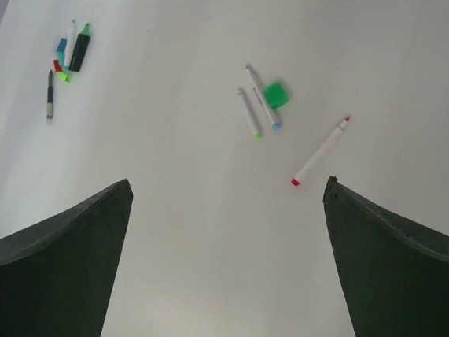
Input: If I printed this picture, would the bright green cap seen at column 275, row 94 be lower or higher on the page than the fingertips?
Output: Higher.
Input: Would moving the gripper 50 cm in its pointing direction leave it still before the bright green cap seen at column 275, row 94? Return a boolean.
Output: False
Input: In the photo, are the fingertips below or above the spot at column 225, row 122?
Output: Below.
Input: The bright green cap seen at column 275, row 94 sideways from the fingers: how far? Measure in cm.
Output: Right 6.4 cm.
